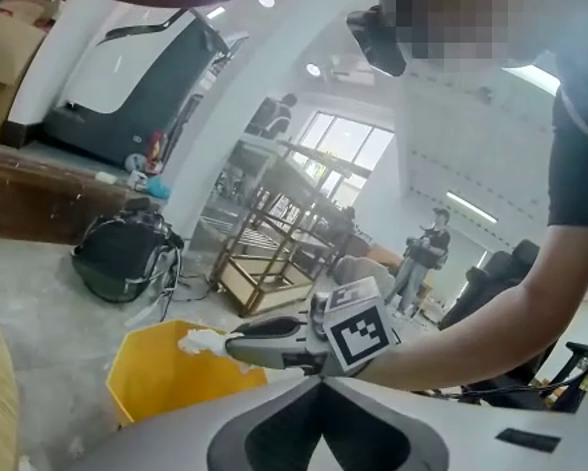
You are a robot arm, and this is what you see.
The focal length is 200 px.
Depth-wise, which is further back, the spot at (360, 264) or the spot at (274, 359)?
The spot at (360, 264)
Tell me the distance from the viewpoint to the spot at (498, 164).
7.2 feet
Seen from the camera, which is farther off, the spot at (154, 208) or the spot at (416, 130)?
The spot at (416, 130)
camera distance: the spot at (303, 344) less than the spot at (467, 143)? Write 1 for yes and 0 for no.
1
